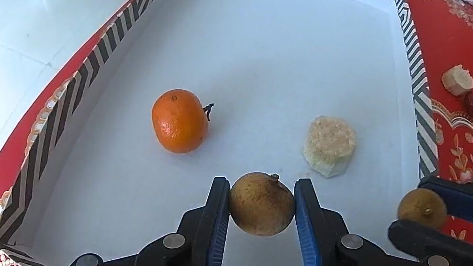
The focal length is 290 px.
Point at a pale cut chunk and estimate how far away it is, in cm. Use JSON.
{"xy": [329, 144], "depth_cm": 16.8}
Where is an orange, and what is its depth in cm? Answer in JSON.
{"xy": [180, 120], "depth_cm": 14.6}
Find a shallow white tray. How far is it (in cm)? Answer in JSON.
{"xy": [414, 75], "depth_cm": 21.2}
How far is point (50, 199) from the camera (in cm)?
13.1
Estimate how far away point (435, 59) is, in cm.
27.8
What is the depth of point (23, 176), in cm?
11.0
